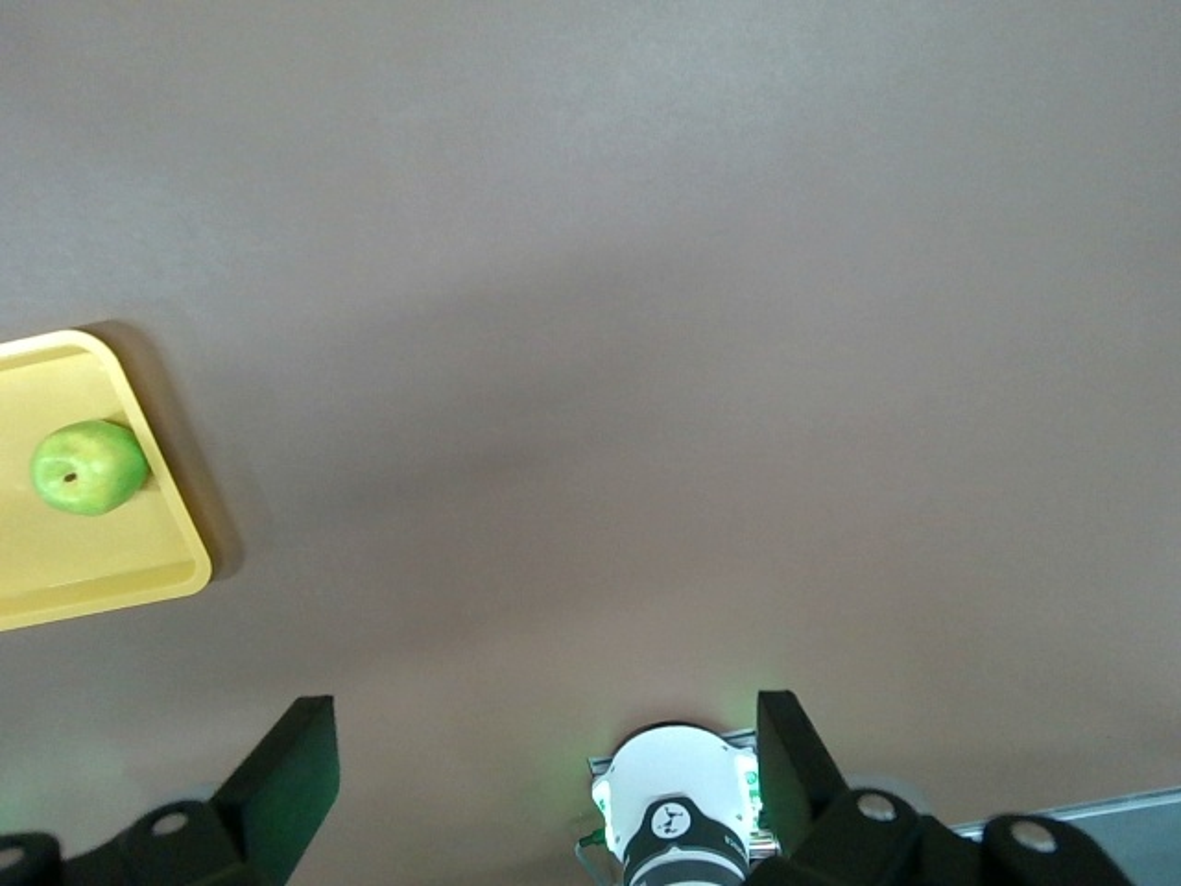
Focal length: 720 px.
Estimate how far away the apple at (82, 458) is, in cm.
59.6
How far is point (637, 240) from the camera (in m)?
0.584
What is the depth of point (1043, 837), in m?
0.093
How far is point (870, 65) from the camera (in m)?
0.532
